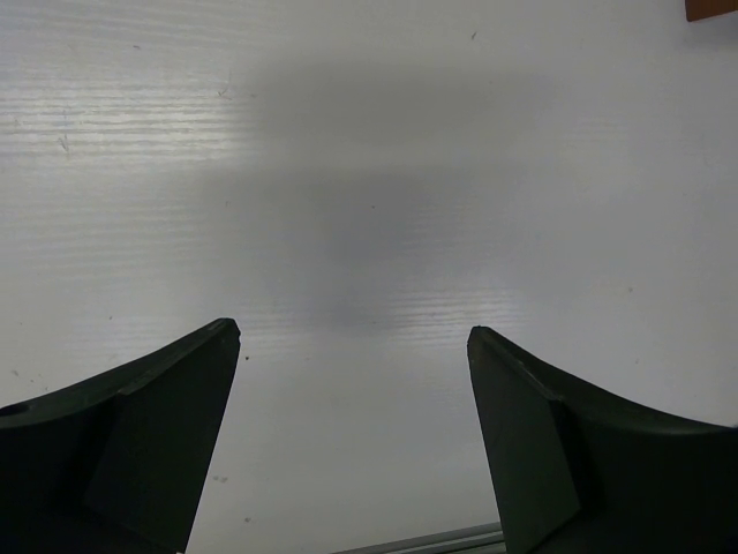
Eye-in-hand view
Is distance camera to the spot at 38,389 smaller than 500 mm? Answer: yes
How far does the camera sit from the spot at 21,510 in mm? Answer: approximately 62 mm
Next: the spot at 287,134 or the spot at 534,312, which is closer to the camera? Answer: the spot at 287,134
is the spot at 290,308 closer than 500 mm to the camera Answer: yes
Does the spot at 68,341 lie beyond 470 mm of the camera? Answer: no
Please tell me the depth of the spot at 548,68 as seen from the camera. Answer in mm. Answer: approximately 252 mm
